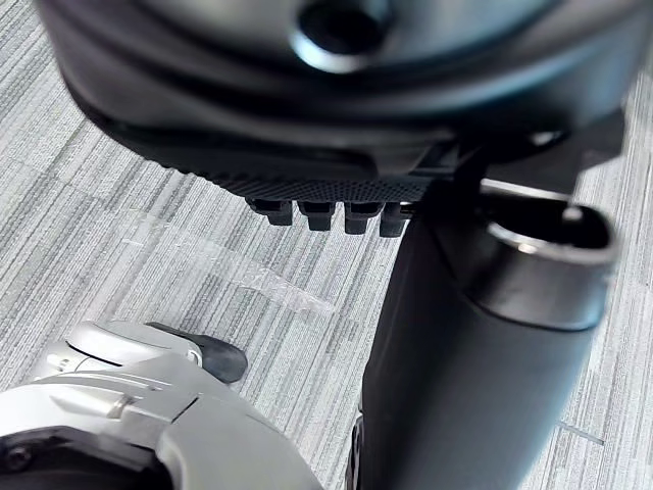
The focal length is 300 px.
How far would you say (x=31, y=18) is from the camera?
52.3 centimetres

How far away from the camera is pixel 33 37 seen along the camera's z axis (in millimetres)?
521

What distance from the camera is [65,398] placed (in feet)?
0.435

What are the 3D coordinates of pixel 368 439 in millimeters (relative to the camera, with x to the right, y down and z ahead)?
(6, 37, 63)

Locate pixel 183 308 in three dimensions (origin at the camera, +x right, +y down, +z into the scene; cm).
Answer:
(-28.2, 8.6, 54.6)

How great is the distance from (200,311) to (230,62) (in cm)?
58.1

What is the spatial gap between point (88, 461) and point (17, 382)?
21.99 inches

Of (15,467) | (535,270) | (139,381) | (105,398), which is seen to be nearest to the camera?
(535,270)

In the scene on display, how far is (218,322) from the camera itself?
22.09 inches

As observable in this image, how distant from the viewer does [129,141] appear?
2.11 inches

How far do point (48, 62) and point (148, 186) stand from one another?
281 millimetres

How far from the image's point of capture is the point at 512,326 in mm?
41

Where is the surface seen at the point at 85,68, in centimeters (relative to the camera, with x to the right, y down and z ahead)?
(-3.5, -2.6, 4.0)

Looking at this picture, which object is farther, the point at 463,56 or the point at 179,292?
the point at 179,292

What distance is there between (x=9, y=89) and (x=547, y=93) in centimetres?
80.5

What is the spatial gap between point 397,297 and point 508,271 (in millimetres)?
19

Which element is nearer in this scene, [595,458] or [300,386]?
[300,386]

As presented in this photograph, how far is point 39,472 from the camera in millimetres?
100

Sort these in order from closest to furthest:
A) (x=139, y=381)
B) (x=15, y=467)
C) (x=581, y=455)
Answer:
(x=15, y=467), (x=139, y=381), (x=581, y=455)

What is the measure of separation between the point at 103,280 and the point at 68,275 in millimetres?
52

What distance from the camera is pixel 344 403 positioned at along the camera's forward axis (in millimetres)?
616

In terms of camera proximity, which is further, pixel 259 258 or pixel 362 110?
pixel 259 258

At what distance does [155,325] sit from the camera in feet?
1.739
